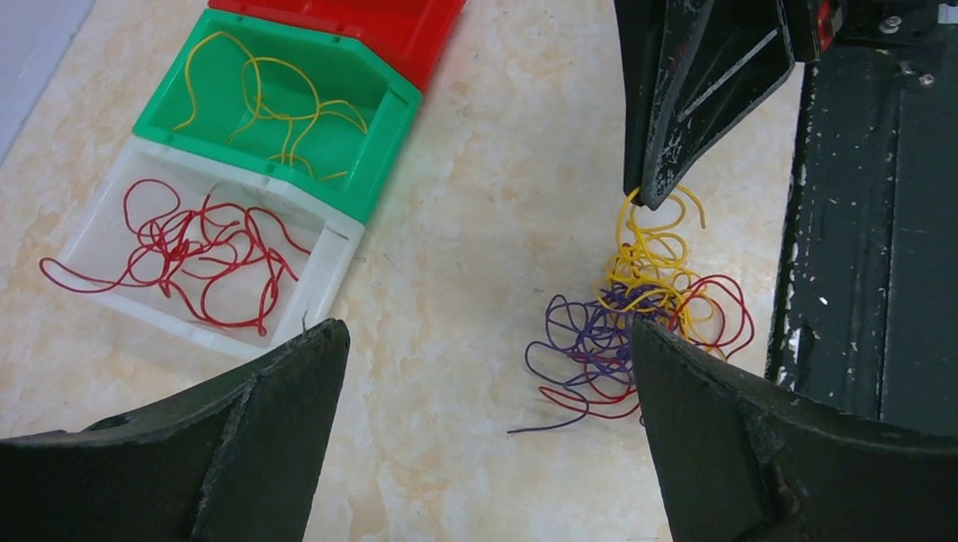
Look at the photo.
Quick check: fingertips to the teal plastic tub at (393, 98), along the approach axis, how far? Reply in plain English.
27.0 cm along the approach axis.
Is the teal plastic tub at (393, 98) within 5 cm of the gripper's line of approach? Yes or no?
no
